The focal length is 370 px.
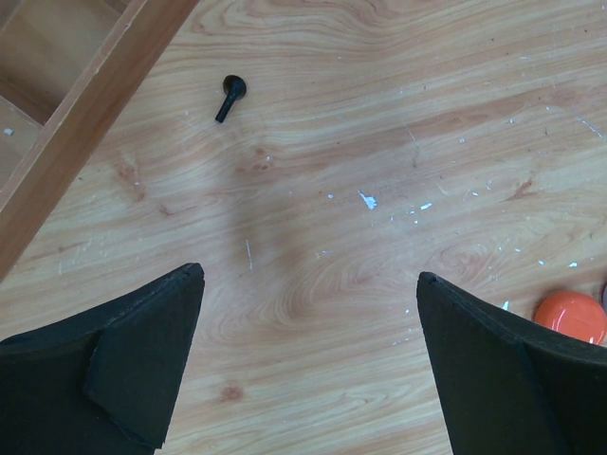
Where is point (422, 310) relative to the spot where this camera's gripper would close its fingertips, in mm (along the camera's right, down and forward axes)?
(44, 12, -8)

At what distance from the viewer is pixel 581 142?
274 mm

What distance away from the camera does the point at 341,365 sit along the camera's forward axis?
27.6 centimetres

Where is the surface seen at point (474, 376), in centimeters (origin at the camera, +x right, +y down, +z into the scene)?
(4.3, 3.8, 9.5)

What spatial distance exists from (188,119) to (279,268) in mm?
121

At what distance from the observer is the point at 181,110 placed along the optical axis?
0.832ft

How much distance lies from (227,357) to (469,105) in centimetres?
25.4

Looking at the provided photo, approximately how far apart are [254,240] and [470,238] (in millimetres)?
159

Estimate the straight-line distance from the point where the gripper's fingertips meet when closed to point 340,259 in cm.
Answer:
12.2

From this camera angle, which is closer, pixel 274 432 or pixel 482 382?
pixel 482 382

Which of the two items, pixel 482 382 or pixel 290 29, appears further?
pixel 290 29

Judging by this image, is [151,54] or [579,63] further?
[579,63]

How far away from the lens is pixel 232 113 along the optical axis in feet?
0.84

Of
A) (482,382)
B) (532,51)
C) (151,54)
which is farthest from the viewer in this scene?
(532,51)

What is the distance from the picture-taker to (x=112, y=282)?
260 millimetres

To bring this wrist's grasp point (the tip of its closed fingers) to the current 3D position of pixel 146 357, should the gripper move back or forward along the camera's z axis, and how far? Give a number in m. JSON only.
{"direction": "back", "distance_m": 0.048}

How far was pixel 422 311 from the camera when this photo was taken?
142 mm

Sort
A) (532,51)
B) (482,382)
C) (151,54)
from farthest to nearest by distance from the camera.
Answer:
(532,51) > (151,54) > (482,382)

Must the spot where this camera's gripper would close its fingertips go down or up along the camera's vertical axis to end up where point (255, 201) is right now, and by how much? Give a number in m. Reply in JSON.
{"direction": "up", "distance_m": 0.039}

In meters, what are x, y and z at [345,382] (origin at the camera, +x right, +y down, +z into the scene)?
(0.027, 0.114, 0.277)

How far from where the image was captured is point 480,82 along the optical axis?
26.5 cm

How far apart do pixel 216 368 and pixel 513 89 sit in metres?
0.30

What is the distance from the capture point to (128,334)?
9.1cm

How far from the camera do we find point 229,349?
270mm

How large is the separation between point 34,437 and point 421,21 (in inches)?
11.69

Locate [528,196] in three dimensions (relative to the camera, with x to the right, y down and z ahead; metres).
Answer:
(0.164, -0.026, 0.274)

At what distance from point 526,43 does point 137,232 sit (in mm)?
310
